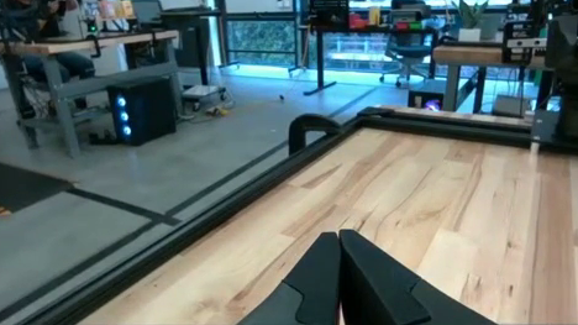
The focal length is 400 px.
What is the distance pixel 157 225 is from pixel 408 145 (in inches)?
66.59

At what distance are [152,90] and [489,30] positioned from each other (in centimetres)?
252.0

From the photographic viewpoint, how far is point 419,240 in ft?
1.426

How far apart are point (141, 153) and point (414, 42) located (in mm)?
2702

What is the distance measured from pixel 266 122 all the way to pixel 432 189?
323.1cm

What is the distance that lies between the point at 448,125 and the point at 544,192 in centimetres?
27.2

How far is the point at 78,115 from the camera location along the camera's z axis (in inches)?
128.82

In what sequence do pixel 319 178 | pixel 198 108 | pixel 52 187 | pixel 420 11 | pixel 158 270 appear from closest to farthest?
pixel 158 270
pixel 319 178
pixel 52 187
pixel 420 11
pixel 198 108

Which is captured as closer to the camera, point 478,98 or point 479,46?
point 479,46

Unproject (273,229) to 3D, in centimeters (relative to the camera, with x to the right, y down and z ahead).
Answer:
(-1.8, 7.9, 47.2)

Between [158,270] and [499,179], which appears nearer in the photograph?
[158,270]

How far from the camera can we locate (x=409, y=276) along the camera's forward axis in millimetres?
75

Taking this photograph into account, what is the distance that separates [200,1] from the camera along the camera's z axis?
4175mm

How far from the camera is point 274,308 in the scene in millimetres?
63

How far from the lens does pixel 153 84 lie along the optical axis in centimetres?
335.0

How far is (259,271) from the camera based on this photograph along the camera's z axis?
0.395 meters

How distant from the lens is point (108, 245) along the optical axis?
1940 millimetres

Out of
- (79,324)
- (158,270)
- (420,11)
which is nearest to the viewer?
(79,324)

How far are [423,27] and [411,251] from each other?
3489mm

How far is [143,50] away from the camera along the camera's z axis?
11.923 feet

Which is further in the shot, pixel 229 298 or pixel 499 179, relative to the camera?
pixel 499 179

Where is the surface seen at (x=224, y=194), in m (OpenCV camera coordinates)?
(-0.387, 0.194, 2.411)

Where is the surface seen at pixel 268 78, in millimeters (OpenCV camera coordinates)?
(-263, -1097, 5304)
